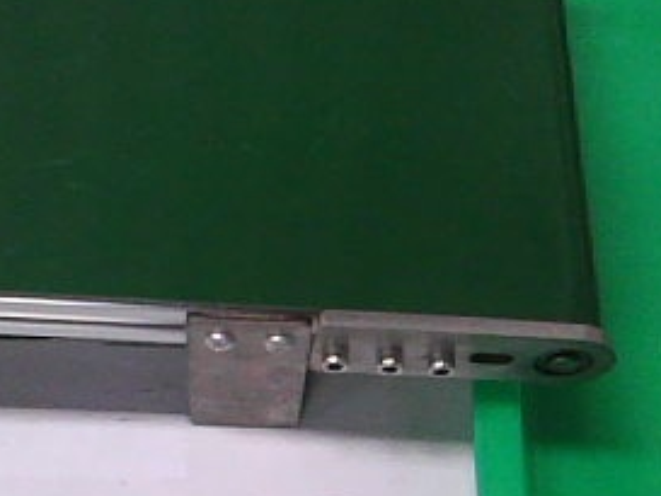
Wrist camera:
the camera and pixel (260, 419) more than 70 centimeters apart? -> no
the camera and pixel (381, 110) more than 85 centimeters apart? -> no
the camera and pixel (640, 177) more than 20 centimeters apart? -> yes
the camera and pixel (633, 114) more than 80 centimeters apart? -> no
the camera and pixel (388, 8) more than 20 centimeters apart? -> yes
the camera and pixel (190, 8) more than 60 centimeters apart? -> no
